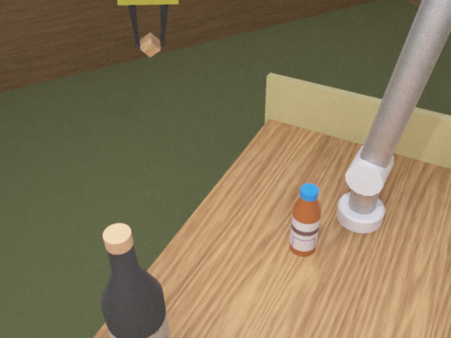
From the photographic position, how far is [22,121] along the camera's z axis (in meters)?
2.62

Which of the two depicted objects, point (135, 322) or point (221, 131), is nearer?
point (135, 322)

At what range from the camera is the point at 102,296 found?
590 millimetres

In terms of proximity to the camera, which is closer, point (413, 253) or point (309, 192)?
point (309, 192)

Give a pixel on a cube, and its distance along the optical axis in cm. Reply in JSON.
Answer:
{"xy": [150, 44], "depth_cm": 94.1}

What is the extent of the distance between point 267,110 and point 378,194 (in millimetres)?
405

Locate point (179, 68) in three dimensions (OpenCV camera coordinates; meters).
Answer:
(-0.284, -0.619, 3.026)

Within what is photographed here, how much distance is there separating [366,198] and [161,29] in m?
0.49

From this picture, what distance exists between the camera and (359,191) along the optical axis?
0.87m

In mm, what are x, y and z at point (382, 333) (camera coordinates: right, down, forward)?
(243, 255, 762)

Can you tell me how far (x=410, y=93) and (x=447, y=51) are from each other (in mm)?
2740

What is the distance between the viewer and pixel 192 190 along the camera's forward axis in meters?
2.18

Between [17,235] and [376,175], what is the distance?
161.9 cm

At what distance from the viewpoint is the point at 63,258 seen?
189.4 centimetres

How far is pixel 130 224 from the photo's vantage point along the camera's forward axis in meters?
2.03

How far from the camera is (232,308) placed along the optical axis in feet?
2.63

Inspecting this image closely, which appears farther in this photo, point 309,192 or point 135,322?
point 309,192

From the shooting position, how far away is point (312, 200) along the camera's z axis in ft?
2.63
